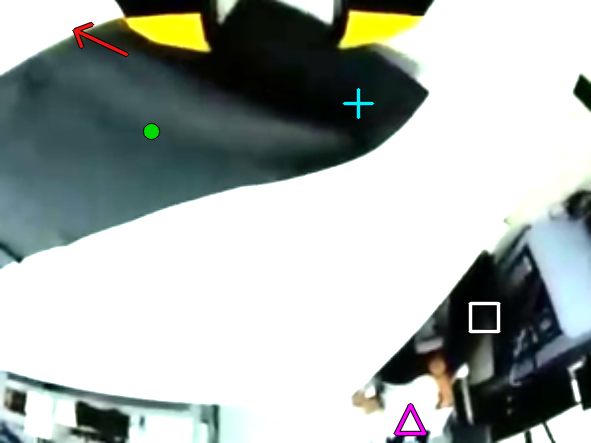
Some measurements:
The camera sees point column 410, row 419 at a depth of 1.609 metres.
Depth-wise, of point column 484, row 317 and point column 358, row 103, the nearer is point column 358, row 103.
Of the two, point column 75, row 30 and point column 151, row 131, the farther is point column 151, row 131.
